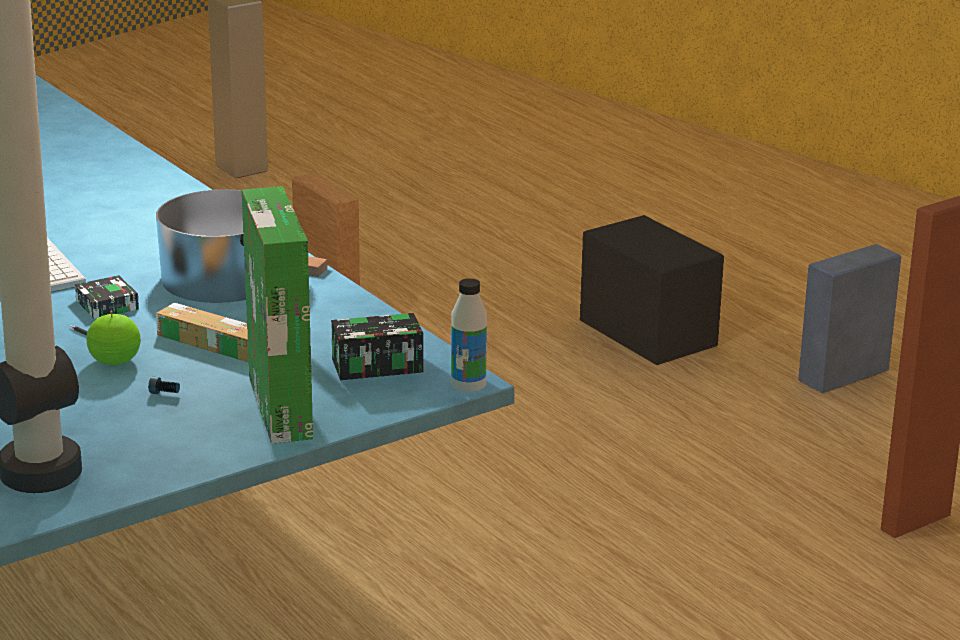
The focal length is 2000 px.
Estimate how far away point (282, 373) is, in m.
2.709
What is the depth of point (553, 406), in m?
4.548
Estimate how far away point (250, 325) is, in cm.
284.9
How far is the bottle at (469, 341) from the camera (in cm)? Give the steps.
Physical span ≈ 17.0 cm
Endpoints: (469, 278), (469, 391)
Apparent span = 391 - 278 = 113 px
Distance from the camera = focal length × physical span / apparent span = 2000 × 17.0 / 113 = 300.9 cm
